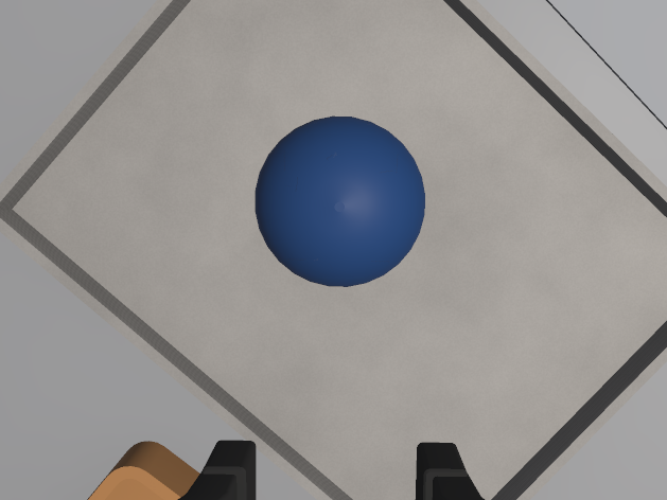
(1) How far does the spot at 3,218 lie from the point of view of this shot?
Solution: Roughly 23.4 centimetres
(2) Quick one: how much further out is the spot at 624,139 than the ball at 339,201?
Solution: Roughly 5.5 centimetres
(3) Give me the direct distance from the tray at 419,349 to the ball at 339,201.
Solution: Roughly 8.8 centimetres
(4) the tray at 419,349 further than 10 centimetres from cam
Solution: Yes
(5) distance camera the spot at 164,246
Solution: Roughly 24.6 centimetres
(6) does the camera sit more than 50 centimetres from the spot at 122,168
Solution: No
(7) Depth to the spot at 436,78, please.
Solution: Roughly 23.6 centimetres
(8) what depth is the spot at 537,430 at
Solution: Roughly 25.2 centimetres
